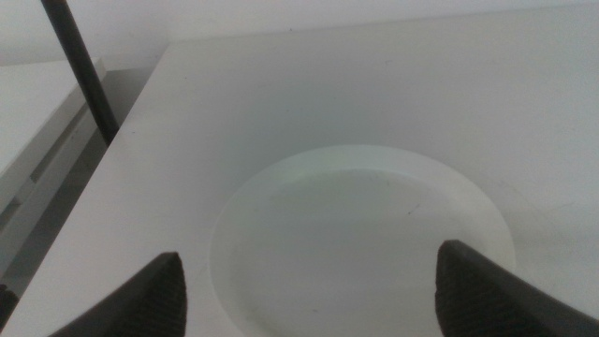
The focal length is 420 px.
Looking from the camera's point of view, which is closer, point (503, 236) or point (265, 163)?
point (503, 236)

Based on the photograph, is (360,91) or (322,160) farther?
(360,91)

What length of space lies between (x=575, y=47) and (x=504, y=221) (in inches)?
13.10

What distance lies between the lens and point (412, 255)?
268mm

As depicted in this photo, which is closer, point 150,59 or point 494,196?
point 494,196

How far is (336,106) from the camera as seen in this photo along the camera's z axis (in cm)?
43.3

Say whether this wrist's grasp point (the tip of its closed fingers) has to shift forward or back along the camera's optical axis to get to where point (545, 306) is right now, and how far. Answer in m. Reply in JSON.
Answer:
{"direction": "back", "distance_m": 0.039}

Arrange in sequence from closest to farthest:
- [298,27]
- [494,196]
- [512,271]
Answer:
[512,271]
[494,196]
[298,27]

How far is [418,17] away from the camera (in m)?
0.602

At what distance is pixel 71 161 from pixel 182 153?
19.4 centimetres

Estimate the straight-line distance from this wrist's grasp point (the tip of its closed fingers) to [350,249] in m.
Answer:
0.161

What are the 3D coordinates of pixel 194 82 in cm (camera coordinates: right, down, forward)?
(-12.7, -10.4, 51.3)

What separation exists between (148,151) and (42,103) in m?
0.191

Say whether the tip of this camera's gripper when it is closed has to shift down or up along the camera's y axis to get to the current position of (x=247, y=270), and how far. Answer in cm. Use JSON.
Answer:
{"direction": "down", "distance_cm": 3.3}

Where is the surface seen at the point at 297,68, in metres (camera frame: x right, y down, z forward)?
(-0.002, -0.121, 0.513)

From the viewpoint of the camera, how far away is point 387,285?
0.827 ft

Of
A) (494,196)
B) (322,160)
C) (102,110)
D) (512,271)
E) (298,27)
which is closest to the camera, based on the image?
(512,271)

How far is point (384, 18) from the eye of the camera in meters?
0.604

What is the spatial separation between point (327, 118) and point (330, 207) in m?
0.132

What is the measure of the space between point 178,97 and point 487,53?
0.359m

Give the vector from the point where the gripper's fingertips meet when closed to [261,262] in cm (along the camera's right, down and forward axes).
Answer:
(-2.8, 3.0, 15.5)

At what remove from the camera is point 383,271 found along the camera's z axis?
26.0 centimetres

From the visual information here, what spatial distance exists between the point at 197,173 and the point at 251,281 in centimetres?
13.6

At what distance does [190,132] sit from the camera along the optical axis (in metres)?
0.423

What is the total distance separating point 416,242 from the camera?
0.902 ft

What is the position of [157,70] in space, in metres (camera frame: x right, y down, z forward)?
(-0.184, -0.128, 0.555)

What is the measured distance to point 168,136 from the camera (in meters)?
0.421
